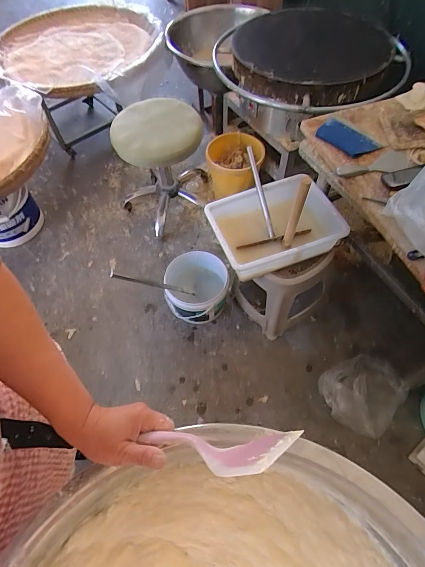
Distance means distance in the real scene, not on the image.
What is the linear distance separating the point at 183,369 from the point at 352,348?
1.989ft

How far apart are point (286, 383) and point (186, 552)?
0.82 metres

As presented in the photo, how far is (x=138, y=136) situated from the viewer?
1.21 meters

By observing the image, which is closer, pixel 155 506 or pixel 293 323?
pixel 155 506

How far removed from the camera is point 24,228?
4.877ft

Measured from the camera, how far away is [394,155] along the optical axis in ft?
2.82

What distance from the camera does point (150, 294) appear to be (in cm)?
136.6

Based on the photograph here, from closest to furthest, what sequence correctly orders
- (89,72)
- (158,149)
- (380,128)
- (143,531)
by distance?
(143,531) → (380,128) → (158,149) → (89,72)

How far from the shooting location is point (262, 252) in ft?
3.31

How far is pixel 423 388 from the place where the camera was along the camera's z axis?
1101 millimetres

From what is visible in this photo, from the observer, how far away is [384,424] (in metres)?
1.05

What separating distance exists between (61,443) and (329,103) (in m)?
1.11

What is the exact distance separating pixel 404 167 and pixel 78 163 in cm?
162.9

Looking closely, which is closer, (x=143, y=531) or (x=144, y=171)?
(x=143, y=531)

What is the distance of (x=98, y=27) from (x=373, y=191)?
5.823 ft

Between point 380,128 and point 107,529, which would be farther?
point 380,128

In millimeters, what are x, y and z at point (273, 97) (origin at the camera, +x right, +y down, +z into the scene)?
(198, -608, 1097)

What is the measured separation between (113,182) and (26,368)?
1564mm

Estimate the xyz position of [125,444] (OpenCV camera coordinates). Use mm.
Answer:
(-95, 175, 366)

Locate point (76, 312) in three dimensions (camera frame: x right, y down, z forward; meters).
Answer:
(-0.551, 0.117, 1.355)

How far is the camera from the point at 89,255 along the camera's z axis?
1.50 metres

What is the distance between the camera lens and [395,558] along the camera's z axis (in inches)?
15.39

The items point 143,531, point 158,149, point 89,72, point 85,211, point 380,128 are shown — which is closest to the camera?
point 143,531
